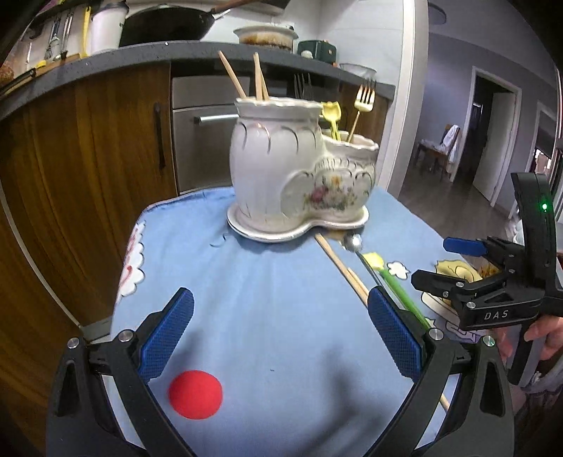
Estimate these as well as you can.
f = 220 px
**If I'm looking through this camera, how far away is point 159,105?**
Around 35.2 centimetres.

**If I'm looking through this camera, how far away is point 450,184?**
Around 246.1 centimetres.

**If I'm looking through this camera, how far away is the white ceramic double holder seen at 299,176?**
Around 18.8 centimetres.

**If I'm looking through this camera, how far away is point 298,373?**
Around 12.9 centimetres.

